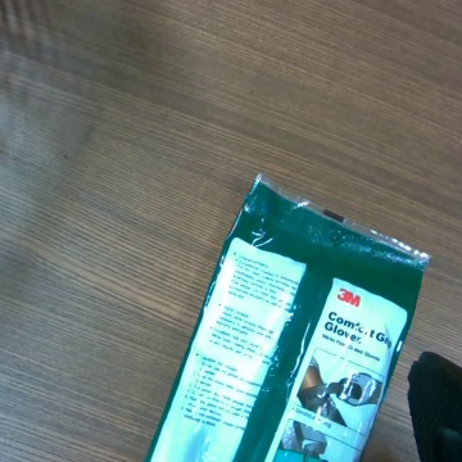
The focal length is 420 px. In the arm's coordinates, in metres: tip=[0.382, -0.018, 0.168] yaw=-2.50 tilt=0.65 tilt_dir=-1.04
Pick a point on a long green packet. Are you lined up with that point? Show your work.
Long green packet: at (279, 393)
Where the gripper would land if lowered straight down: (167, 336)
Gap right in the image ≈ 0.071 m
Gap up in the image ≈ -0.034 m
Image right, in the arm's axes = (cos(yaw), sin(yaw)) = (cos(-2.50), sin(-2.50)) = (-0.801, -0.598)
Image up, in the arm's axes = (-sin(yaw), cos(yaw)) = (0.598, -0.801)
Move = gap right · image right + gap up · image up = 0.071 · (-0.801, -0.598) + (-0.034) · (0.598, -0.801) = (-0.077, -0.015) m
Target = tip + move = (0.382, -0.018) + (-0.077, -0.015) = (0.305, -0.033) m
Distance to move = √((-0.077)² + (-0.015)²) = 0.078 m
Lined up (within 0.02 m)? 0.078 ≥ 0.02, so no
